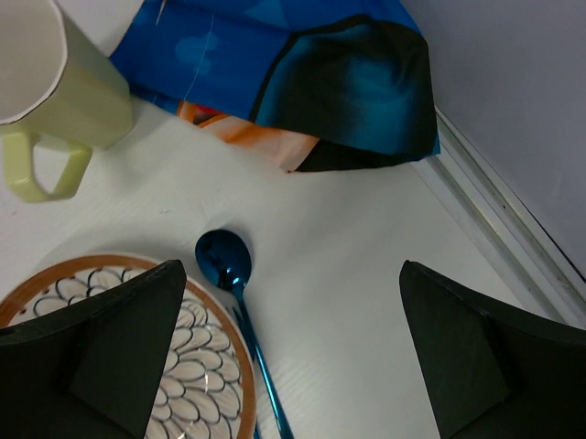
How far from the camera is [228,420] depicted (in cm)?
28.2

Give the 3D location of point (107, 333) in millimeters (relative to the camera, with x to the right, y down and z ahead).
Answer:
(-46, 29, 90)

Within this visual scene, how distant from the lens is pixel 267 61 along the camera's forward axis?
272 mm

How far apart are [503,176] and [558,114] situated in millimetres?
89

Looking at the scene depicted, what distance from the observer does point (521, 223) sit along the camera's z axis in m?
0.301

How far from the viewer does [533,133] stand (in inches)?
9.74

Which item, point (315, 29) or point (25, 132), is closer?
point (25, 132)

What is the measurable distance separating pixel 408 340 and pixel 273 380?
0.370ft

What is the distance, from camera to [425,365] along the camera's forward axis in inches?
4.75

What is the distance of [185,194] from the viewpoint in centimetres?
28.8

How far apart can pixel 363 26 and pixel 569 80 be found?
4.90 inches

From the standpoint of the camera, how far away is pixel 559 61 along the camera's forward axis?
0.196m

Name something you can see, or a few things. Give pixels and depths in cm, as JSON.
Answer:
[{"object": "plate", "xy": [200, 370], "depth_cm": 28.4}, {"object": "crumpled blue placemat", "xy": [302, 73], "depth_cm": 26.0}, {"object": "mug", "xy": [55, 81], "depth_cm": 18.1}, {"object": "spoon bowl", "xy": [224, 256], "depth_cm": 27.0}]

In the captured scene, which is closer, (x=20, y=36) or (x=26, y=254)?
(x=20, y=36)

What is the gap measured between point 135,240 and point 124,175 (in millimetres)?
54

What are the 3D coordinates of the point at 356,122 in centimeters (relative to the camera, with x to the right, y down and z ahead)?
(4.6, -6.7, 25.0)

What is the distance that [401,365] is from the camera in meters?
0.287

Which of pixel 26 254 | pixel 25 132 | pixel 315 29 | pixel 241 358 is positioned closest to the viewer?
pixel 25 132
